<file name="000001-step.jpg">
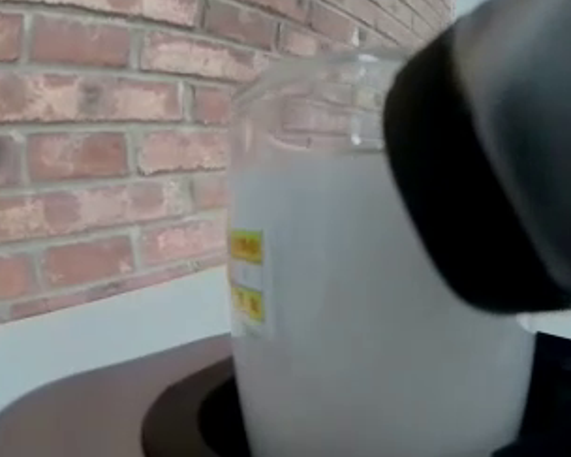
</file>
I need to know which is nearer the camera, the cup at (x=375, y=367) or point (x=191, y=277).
The cup at (x=375, y=367).

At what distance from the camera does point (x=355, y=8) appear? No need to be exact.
17 in.

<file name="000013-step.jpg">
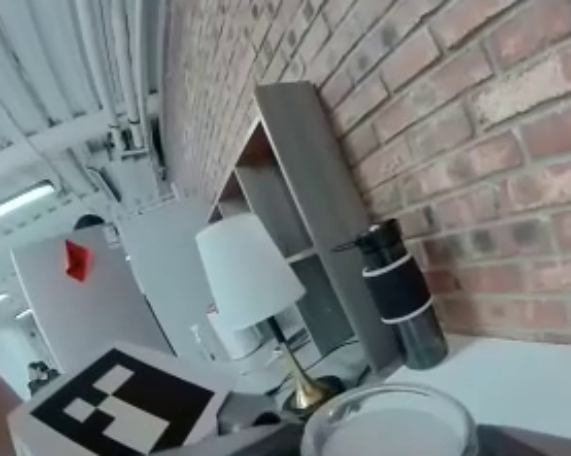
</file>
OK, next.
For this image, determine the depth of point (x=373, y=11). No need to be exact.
17 in.

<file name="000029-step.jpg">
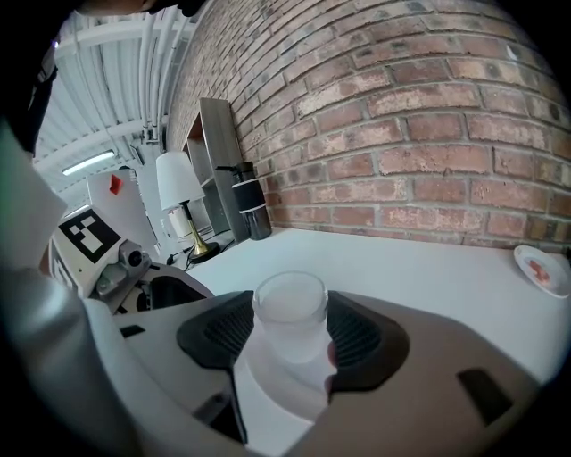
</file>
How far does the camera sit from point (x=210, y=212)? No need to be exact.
25 in.

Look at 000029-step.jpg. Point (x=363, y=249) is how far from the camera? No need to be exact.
11 in.

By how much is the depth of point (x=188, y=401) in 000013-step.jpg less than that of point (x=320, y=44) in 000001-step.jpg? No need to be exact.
12 in.

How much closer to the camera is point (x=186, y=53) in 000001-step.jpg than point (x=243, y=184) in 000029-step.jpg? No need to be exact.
2 in.

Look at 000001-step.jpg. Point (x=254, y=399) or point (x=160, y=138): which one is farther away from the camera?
Point (x=160, y=138).

